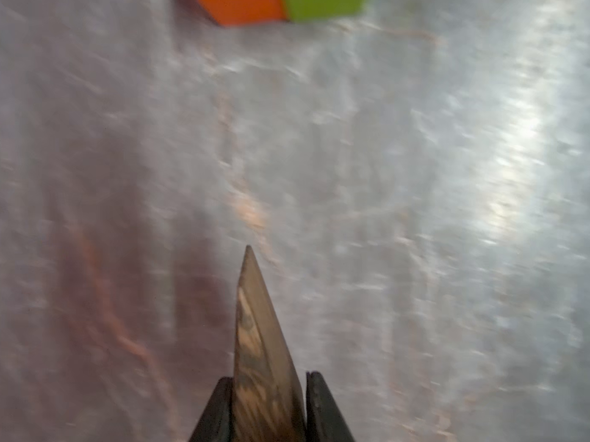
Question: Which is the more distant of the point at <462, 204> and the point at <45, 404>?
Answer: The point at <45, 404>

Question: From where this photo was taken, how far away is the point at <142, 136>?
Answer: Roughly 137 mm

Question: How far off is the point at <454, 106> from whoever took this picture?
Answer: Roughly 125 mm

